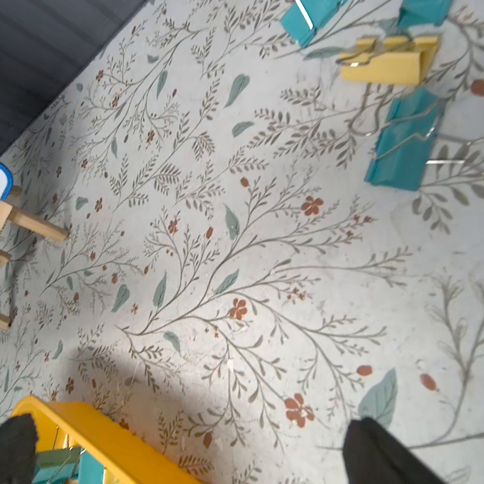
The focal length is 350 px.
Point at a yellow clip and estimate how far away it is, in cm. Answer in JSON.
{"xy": [395, 62], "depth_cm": 21.2}
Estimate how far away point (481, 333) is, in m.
0.174
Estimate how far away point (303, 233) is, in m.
0.249
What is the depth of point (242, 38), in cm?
33.0
